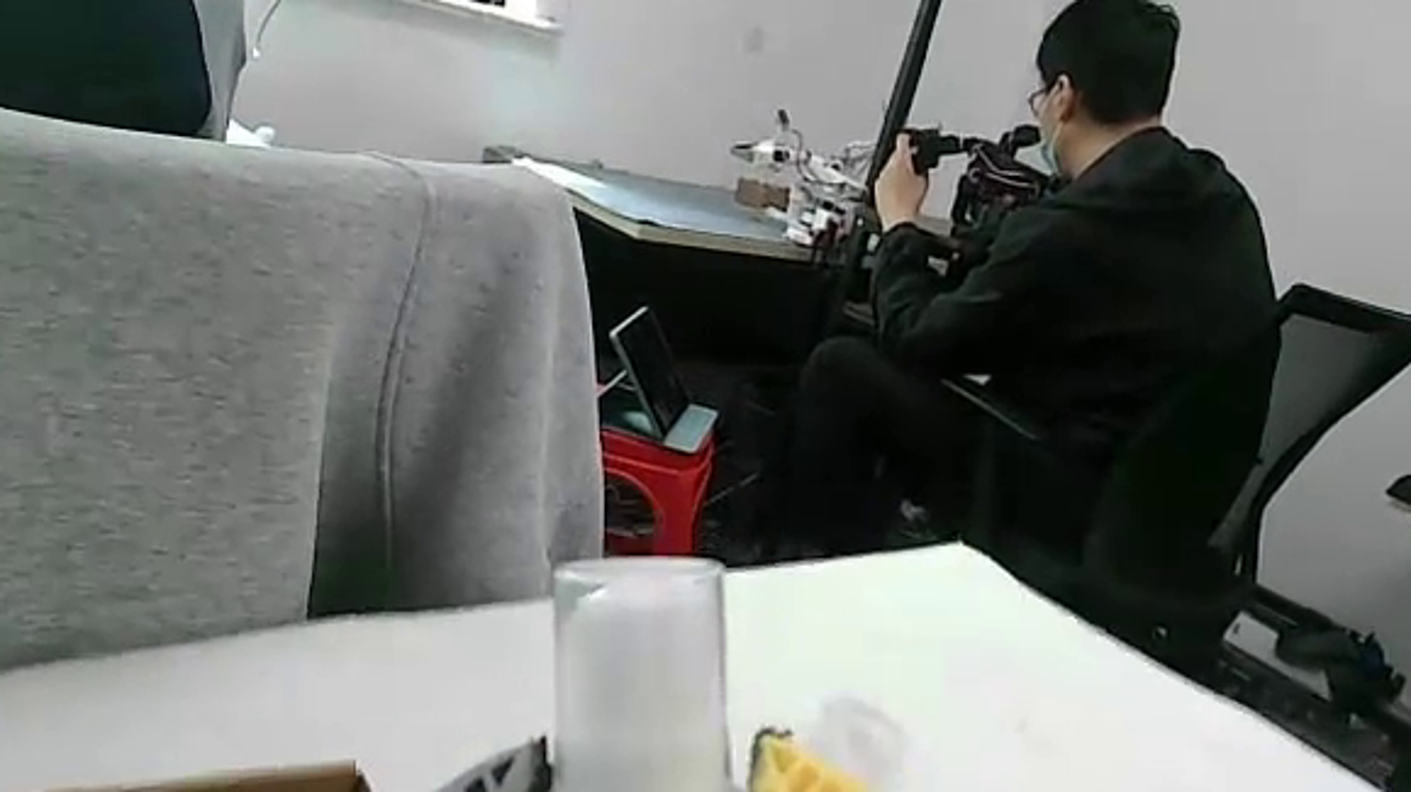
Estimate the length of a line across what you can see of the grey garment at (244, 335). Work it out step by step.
True size ≈ 19.8 cm
Edge pixels: (244, 149), (244, 627)
Apparent size = 627 − 149 = 478 px
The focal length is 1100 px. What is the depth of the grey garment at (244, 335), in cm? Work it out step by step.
Depth = focal length × true size / apparent size = 1100 × 19.8 / 478 = 45.6 cm
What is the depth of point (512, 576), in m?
0.586
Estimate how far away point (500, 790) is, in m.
0.112
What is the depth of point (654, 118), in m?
2.737
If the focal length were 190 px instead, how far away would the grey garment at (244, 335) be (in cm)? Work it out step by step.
Depth = focal length × true size / apparent size = 190 × 19.8 / 478 = 7.9 cm
